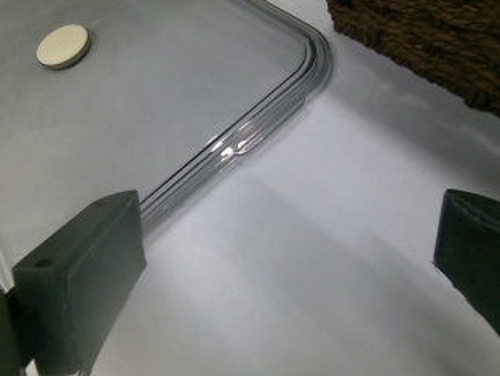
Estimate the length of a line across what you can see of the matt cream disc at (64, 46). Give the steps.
True span ~ 3.5 cm
Edge pixels: (45, 66), (84, 27)
Span in the image = sqrt((84 - 45)**2 + (66 - 27)**2) = 55 px
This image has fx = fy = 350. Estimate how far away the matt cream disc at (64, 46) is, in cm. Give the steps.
Depth = focal length * true span / span in the image = 350 * 3.5 / 55 = 22.3 cm
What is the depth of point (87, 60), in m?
0.21
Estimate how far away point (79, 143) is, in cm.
18.4
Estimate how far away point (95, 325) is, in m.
0.07
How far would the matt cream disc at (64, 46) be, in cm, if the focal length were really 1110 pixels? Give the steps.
Depth = focal length * true span / span in the image = 1110 * 3.5 / 55 = 70.6 cm
